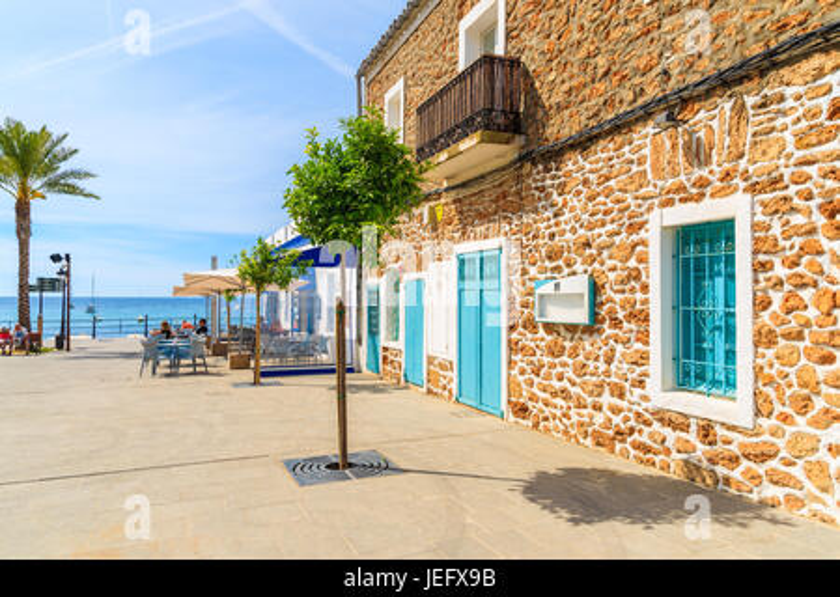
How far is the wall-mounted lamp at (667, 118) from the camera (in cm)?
480.5
